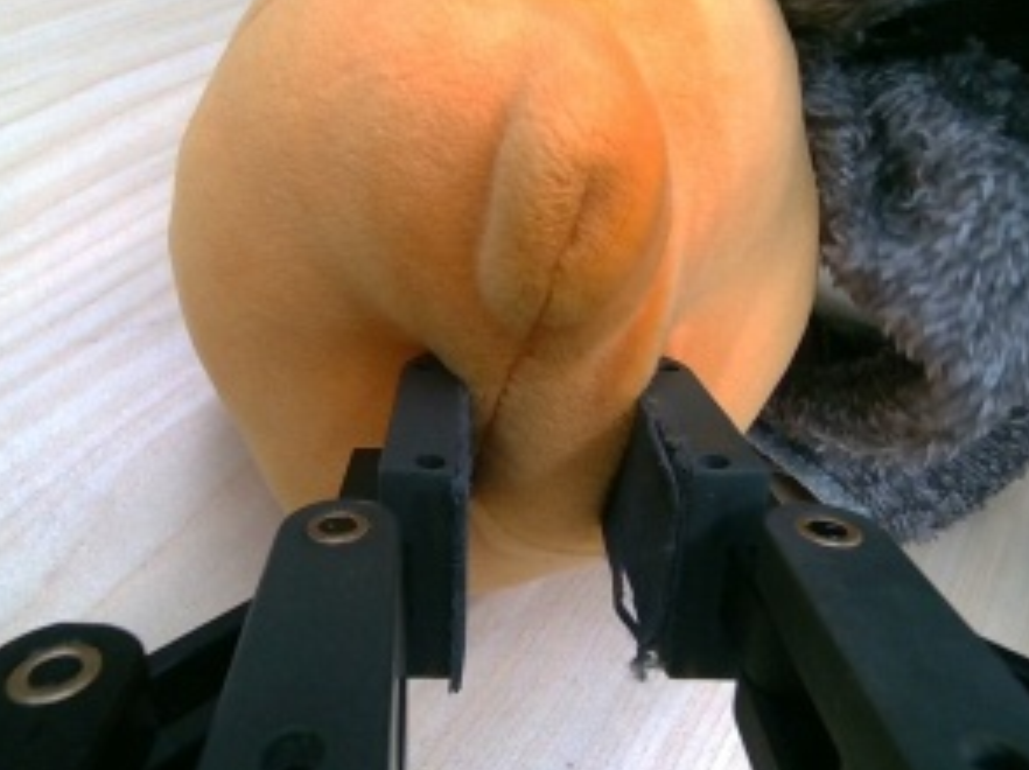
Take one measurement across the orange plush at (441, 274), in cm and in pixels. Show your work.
Physical size ≈ 9.7 cm
Opposite edges: (176, 274), (813, 274)
Size in the image = 813 - 176 = 637 px
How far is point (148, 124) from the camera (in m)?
0.21
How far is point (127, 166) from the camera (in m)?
0.20
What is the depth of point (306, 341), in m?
0.10
